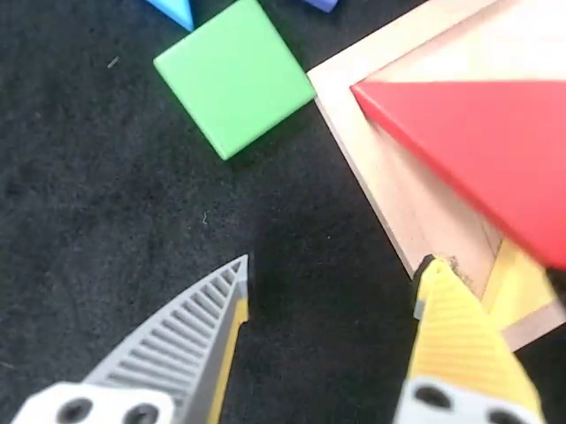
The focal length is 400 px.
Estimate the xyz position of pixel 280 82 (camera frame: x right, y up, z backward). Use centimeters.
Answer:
(0.2, 3.7, -12.0)

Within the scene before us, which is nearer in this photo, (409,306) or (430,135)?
(430,135)

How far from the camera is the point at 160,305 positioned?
134mm

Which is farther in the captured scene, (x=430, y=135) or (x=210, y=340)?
(x=430, y=135)

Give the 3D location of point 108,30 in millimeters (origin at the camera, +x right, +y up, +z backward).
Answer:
(-50, 53, -121)

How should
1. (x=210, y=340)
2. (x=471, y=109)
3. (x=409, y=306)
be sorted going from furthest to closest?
1. (x=409, y=306)
2. (x=471, y=109)
3. (x=210, y=340)

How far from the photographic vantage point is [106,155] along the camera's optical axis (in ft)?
0.414

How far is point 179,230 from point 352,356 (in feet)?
0.246

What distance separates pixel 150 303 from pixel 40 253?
1.50 inches

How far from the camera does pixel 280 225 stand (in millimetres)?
134

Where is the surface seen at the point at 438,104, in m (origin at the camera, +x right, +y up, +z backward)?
(0.048, 0.030, -0.117)

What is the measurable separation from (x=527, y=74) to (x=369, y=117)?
5.5 cm

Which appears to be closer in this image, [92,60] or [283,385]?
[92,60]

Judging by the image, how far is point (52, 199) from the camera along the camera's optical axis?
4.98 inches

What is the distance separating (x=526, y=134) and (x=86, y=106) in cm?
12.9

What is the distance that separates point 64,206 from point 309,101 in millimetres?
83

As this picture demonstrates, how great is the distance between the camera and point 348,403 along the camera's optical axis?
0.146 meters

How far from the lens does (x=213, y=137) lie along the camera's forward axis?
0.120 m

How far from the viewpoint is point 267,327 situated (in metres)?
0.139

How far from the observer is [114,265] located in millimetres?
131

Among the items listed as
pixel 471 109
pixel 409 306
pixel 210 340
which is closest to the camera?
pixel 210 340

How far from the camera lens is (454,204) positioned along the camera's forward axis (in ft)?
0.446

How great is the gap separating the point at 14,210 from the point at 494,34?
0.162m
